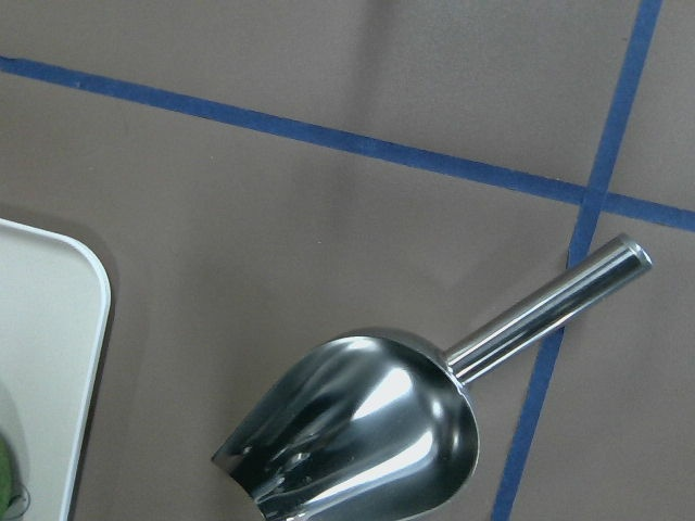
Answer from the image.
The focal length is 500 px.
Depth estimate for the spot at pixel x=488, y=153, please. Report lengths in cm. It's roughly 26.0 centimeters from the lens.
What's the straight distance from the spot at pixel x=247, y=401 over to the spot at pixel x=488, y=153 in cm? I'd say 19.0 centimeters.
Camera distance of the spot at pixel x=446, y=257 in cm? 26.7 centimeters from the camera.
